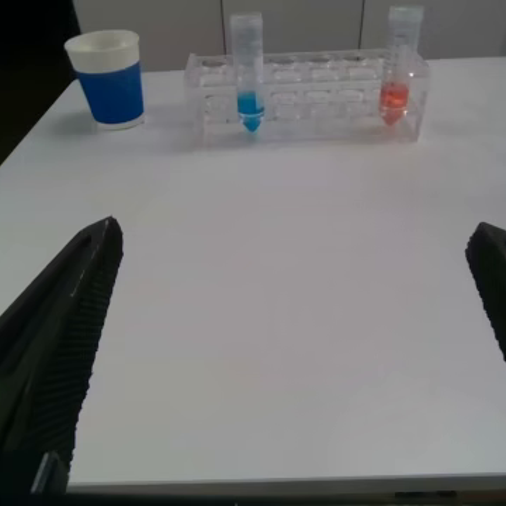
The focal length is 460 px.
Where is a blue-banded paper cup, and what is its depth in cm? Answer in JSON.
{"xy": [101, 51], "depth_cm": 45.7}
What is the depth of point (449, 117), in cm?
50.7
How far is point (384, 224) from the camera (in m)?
0.36
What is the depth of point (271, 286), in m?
0.32
